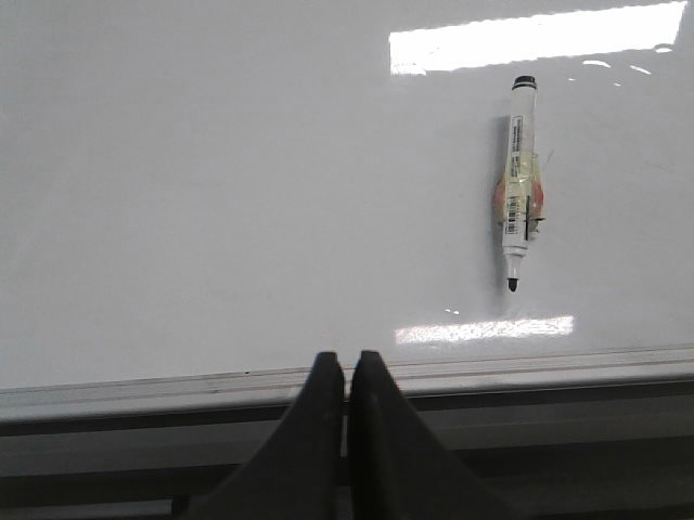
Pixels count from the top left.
Estimate depth: the spot at pixel (x=16, y=306). In cm, please. 33.5 cm
Camera-to-spot at pixel (x=578, y=79) range? In cm, please. 37.1 cm
Give the 3D distance separating the spot at pixel (x=489, y=112) and the spot at pixel (x=16, y=306). In cm, please. 32.9 cm
Q: distance between the spot at pixel (x=504, y=128) and the spot at pixel (x=193, y=135)? In cm, please. 21.1 cm
the depth at the spot at pixel (x=193, y=135)? In cm, please. 36.6 cm
distance from camera to the spot at pixel (x=489, y=112)? In cm, please. 36.6 cm
camera to the spot at pixel (x=504, y=128) distance pls
In cm, please. 36.2 cm
